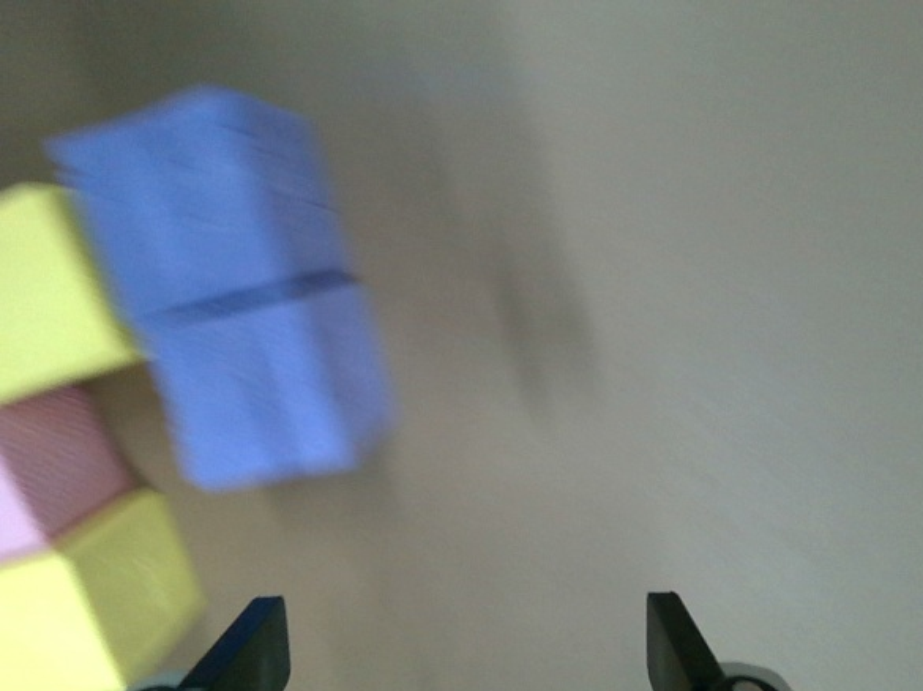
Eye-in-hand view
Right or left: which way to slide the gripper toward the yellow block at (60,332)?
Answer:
left
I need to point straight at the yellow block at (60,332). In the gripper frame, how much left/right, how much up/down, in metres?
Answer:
left by 0.140, up by 0.071
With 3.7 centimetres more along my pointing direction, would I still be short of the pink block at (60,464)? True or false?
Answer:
True.
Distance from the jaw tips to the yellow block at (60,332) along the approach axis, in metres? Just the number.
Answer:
0.050
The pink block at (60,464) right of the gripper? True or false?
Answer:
False.
